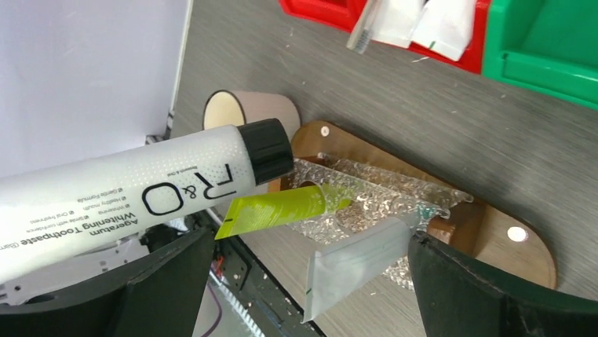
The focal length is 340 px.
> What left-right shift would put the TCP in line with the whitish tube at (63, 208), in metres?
left: 0.088m
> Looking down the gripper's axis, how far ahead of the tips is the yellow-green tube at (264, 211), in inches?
3.4in
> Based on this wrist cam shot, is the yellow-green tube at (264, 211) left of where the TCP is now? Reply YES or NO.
YES
